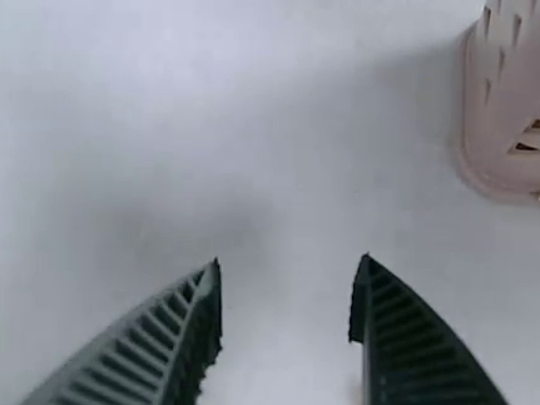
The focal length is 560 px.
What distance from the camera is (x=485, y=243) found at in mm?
184

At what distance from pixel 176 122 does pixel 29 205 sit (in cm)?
6.1

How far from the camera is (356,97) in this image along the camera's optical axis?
204 mm

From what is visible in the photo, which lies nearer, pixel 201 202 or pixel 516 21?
pixel 516 21

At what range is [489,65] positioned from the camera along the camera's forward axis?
164 millimetres

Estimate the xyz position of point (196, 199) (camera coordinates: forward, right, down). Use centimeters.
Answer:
(19.9, -2.6, -0.1)

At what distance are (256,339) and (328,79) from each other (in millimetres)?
96

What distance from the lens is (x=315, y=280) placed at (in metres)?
0.187

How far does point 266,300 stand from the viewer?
18.7 centimetres

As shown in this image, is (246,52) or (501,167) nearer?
(501,167)

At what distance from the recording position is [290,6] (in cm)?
21.8

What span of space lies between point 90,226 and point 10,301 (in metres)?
0.037

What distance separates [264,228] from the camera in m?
0.193

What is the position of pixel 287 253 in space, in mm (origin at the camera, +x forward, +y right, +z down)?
(190, 6, 17)

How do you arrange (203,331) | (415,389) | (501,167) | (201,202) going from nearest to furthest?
1. (415,389)
2. (203,331)
3. (501,167)
4. (201,202)

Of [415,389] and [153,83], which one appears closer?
[415,389]

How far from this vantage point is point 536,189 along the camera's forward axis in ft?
0.599

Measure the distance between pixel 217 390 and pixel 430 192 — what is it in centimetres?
9.4

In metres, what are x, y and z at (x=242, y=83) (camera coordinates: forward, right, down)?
(0.211, -0.010, -0.045)

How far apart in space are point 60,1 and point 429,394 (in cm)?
21.2

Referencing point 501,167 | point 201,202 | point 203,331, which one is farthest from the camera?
point 201,202

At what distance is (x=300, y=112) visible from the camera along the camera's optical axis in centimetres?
20.5

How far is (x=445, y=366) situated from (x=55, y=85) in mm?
182
